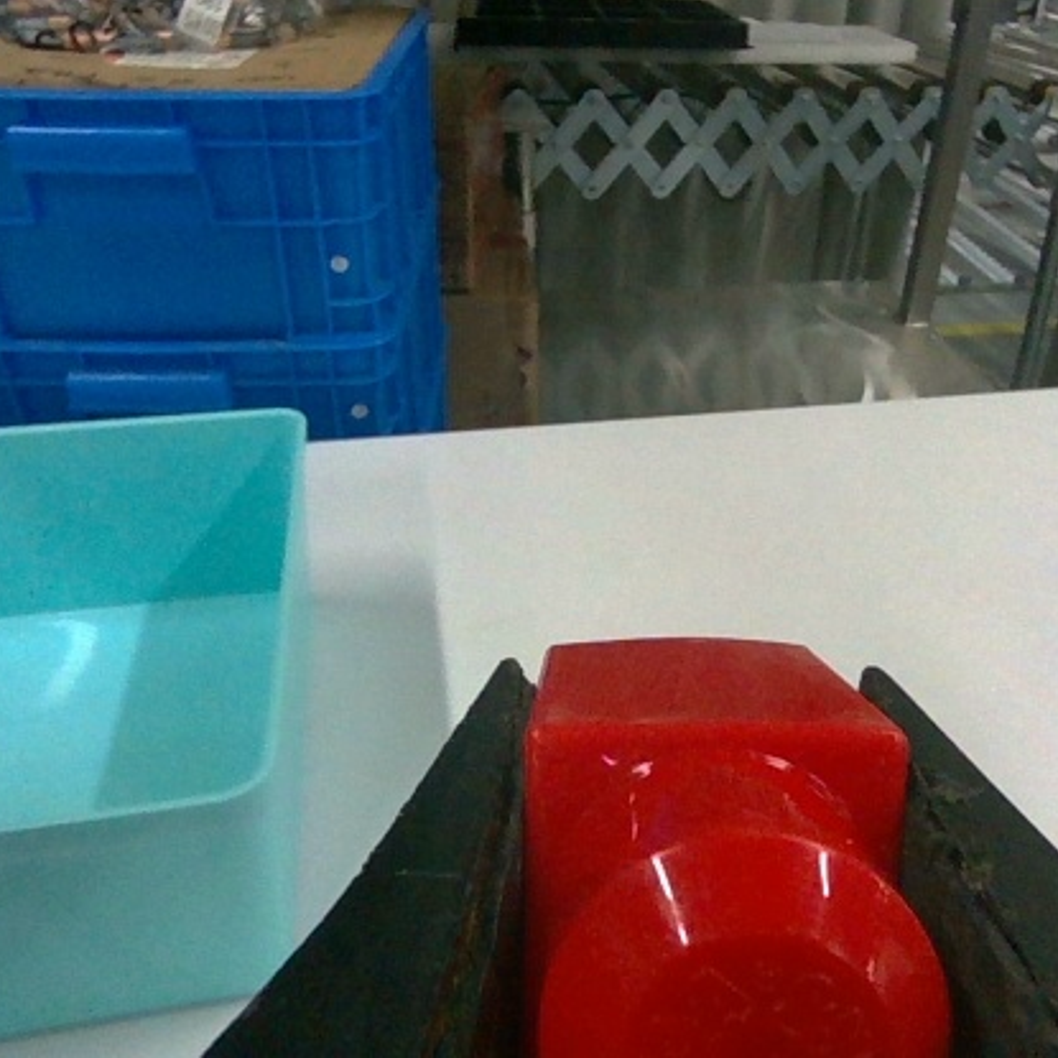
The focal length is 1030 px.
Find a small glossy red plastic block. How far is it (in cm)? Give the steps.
Location: (717, 789)
Opposite edges: (526, 848), (898, 848)
Size in the image = 898 - 526 = 372 px
True size ~ 3.0 cm
Distance from the camera = focal length * true size / size in the image = 1030 * 3.0 / 372 = 8.3 cm
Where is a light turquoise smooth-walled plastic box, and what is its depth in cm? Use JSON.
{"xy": [31, 630], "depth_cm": 48.2}
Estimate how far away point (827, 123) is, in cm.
160.9
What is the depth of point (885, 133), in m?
1.634
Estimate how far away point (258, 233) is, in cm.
63.8
